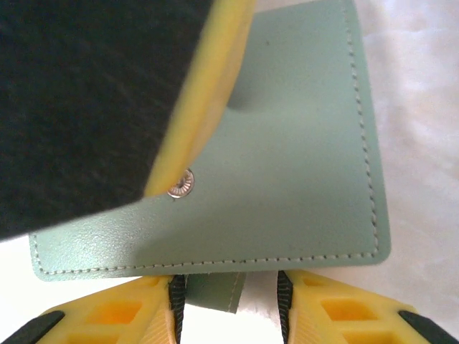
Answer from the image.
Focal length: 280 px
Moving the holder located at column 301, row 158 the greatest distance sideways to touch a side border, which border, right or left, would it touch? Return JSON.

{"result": "left"}

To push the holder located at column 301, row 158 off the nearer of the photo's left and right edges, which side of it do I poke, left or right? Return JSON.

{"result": "left"}

